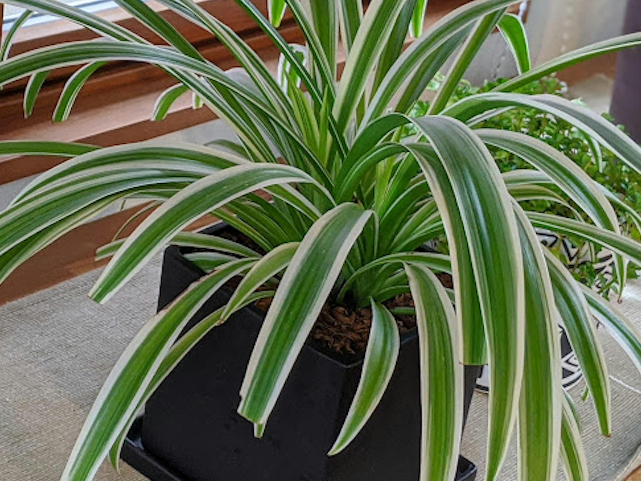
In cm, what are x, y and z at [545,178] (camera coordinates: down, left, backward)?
(-4, -16, -94)

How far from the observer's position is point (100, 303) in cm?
68

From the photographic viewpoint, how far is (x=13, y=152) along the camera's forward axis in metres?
0.88

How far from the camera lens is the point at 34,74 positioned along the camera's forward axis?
3.15ft

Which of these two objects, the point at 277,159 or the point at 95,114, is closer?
the point at 277,159

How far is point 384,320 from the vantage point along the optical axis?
0.85m

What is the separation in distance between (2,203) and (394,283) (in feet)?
1.56

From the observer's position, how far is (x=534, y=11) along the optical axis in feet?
5.84

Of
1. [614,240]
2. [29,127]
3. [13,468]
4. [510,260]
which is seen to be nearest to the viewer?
[510,260]

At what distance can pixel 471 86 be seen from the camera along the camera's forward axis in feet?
3.93

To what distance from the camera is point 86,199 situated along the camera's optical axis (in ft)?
2.58

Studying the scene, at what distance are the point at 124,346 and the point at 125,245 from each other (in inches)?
18.9

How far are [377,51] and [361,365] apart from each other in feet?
0.67

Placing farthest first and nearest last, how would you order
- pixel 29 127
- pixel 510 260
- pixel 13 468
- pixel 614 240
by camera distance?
pixel 29 127 → pixel 13 468 → pixel 614 240 → pixel 510 260

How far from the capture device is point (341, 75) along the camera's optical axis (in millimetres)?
950

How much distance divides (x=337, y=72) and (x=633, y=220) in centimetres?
49

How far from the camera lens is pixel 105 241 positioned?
1326 mm

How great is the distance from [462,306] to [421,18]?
42 centimetres

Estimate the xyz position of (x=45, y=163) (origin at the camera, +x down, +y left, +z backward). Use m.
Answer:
(-0.07, 0.26, -1.24)

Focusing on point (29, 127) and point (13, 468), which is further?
point (29, 127)

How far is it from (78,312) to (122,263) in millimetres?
510

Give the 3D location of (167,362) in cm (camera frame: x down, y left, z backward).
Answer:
(8, 10, -83)
